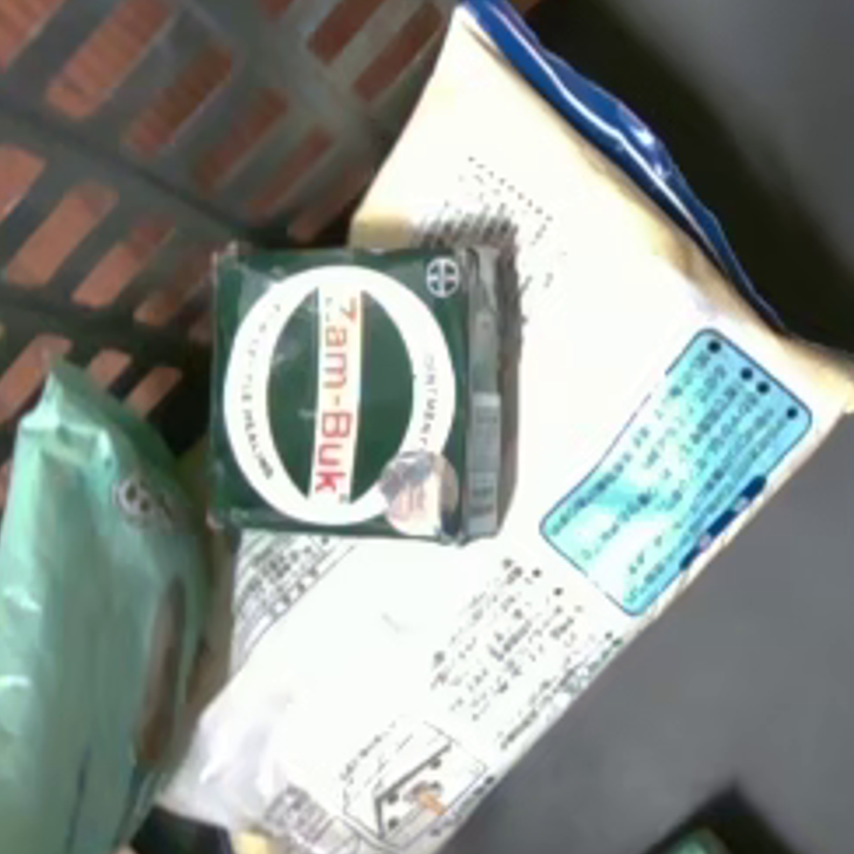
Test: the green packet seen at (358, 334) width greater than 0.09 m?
No

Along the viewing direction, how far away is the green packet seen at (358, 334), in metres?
0.247 m

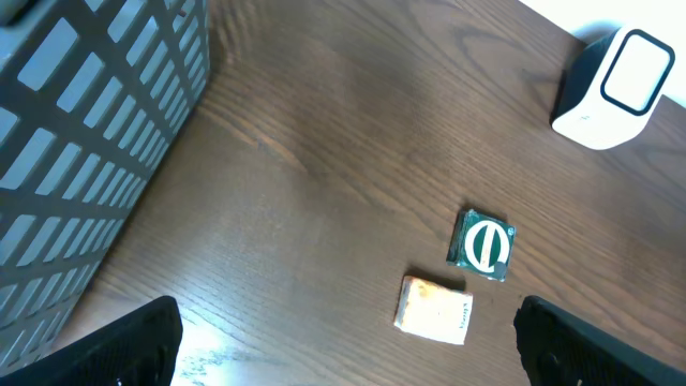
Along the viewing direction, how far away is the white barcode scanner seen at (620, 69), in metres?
0.395 m

